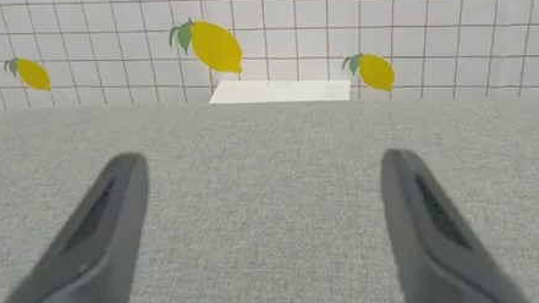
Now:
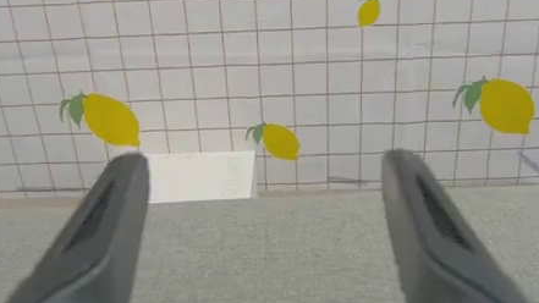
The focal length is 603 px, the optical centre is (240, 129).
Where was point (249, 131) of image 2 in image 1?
[346, 61]
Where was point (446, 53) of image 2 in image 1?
out of view
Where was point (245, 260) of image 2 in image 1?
[369, 141]
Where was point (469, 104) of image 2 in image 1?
out of view
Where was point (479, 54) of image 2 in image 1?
out of view
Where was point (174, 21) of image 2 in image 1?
out of view
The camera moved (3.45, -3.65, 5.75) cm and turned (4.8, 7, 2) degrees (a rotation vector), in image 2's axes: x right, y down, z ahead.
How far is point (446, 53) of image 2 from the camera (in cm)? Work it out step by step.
Same point in image 1: out of view, so can't triangulate
Estimated depth ≈ 86.9 cm
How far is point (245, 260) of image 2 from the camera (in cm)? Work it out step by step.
Same point in image 1: (369, 141)
Lens distortion: small
Without the rotation = (369, 141) rotated by (-4.8, -7, -2) degrees = (295, 188)
Disparity in y = 188 - 260 = -72 px
Pixels from centre = 188 - 129 = 59 px
Depth = (focal length · move down - pixels from centre · move ahead) / disparity = (603 · (-3.65) - 59 · 5.75) / (-72) = (-2200.95 - 339.25) / (-72) = -2540.2 / (-72) = 35.3 cm
